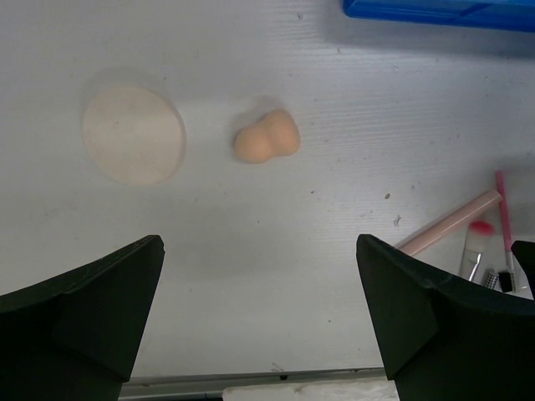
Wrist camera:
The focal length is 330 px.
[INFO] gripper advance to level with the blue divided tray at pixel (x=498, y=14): 151 mm
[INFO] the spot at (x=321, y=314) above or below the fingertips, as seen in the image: Below
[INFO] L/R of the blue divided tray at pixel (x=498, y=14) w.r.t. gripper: Right
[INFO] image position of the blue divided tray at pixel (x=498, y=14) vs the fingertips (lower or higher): Higher
